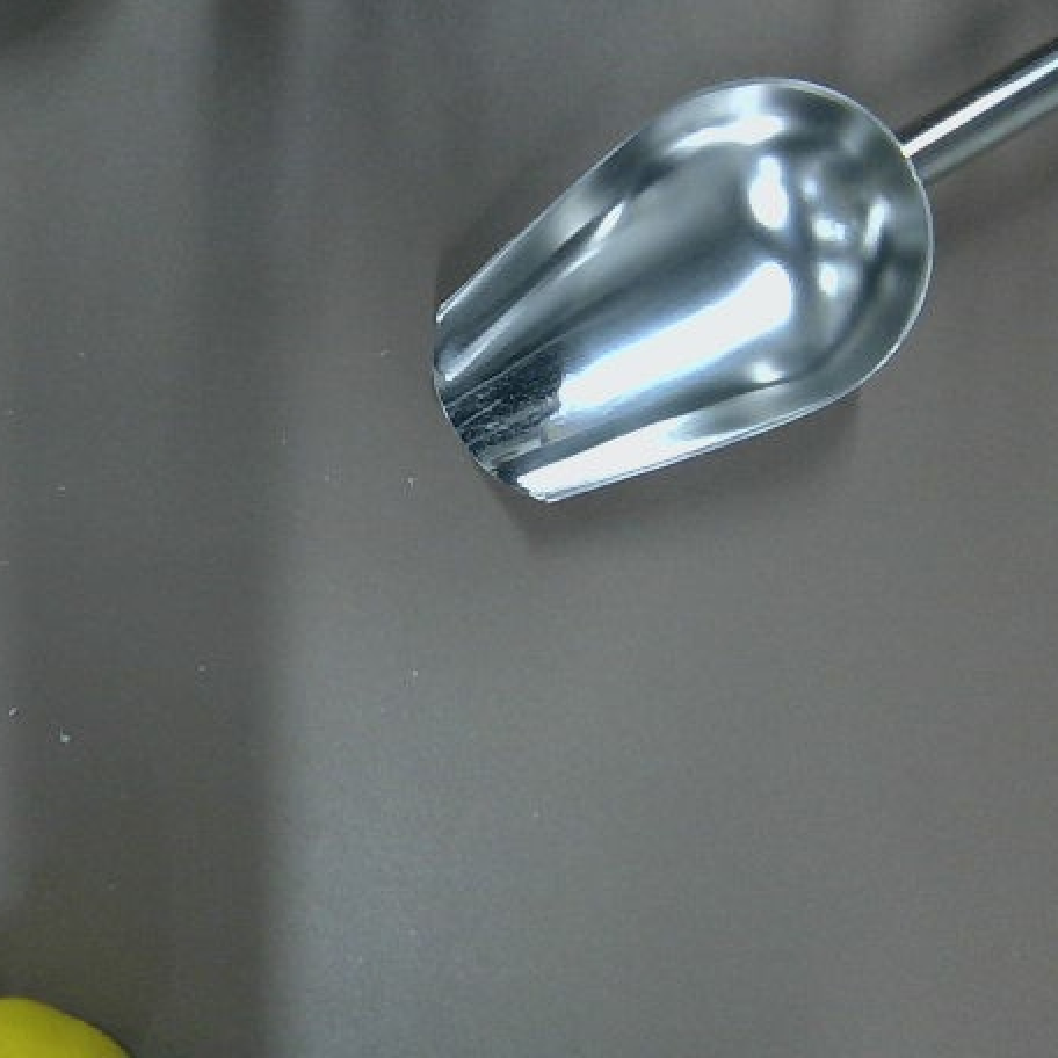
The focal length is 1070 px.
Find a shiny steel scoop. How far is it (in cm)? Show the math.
Position in the image: (729, 274)
Edge pixels: (736, 84), (851, 388)
Size in the image = sqrt((851 - 736)^2 + (388 - 84)^2) = 325 px
Actual size: about 9.7 cm
Depth = focal length * actual size / size in the image = 1070 * 9.7 / 325 = 31.9 cm
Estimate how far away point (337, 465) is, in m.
0.355
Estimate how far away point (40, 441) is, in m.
0.357
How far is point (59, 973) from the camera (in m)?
0.362
